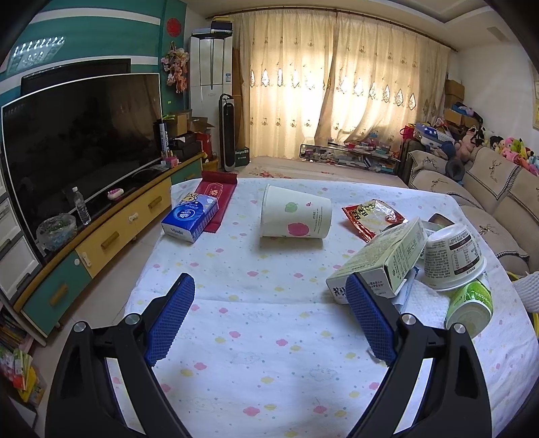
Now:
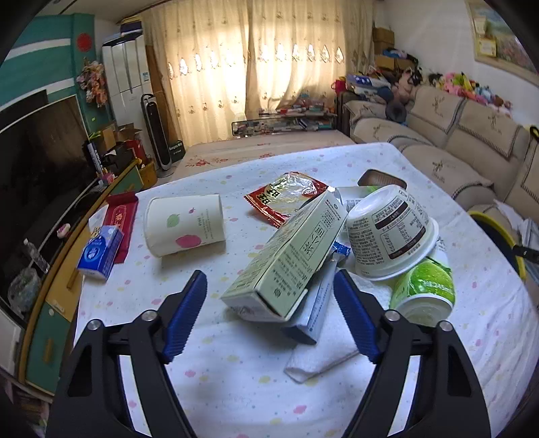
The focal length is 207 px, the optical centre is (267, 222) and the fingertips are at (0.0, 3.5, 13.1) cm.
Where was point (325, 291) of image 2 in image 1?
[409, 288]
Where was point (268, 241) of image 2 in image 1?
[365, 246]
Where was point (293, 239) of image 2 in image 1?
[403, 240]
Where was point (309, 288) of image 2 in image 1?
[406, 279]
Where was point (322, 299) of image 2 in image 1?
[408, 294]
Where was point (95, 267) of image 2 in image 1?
[187, 227]
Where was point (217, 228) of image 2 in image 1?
[325, 225]
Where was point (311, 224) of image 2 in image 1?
[411, 235]
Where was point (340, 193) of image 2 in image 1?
[422, 223]
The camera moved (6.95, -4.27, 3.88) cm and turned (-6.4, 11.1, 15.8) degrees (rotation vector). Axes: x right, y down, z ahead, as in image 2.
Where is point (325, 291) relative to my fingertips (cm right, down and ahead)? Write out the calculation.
Match in image 1: (409, 288)
Lens distortion: large, but it has little effect on this depth
Without the rotation = (409, 288) rotated by (6.4, -11.1, -15.8) degrees = (363, 227)
Shift in y = 227 - 291 = -64 px
Pixels from centre = 227 - 222 = 5 px
Depth = (focal length · move down - pixels from centre · move ahead) / shift = (207 · (-4.27) - 5 · 3.88) / (-64) = (-883.89 - 19.4) / (-64) = -903.29 / (-64) = 14.1 cm
Right of the camera ≈ 4.2 cm
Down from the camera ≈ 5.0 cm
Offset = (right, down, depth) - fingertips = (4.2, 5.0, 14.1) - (0.0, 3.5, 13.1) = (4.2, 1.5, 1.0) cm
Between the fingers? maybe
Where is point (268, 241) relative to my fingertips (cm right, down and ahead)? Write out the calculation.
Match in image 1: (365, 246)
Lens distortion: too large to triangulate
Estimated depth ≈ 19.6 cm
Right of the camera = (x - centre x) · depth / focal length = (268 - 267) · 19.6 / 207 = 0.1 cm
Down from the camera = (y - centre y) · depth / focal length = (241 - 222) · 19.6 / 207 = 1.8 cm
Offset = (right, down, depth) - fingertips = (0.1, 1.8, 19.6) - (0.0, 3.5, 13.1) = (0.1, -1.7, 6.5) cm
Between the fingers? no
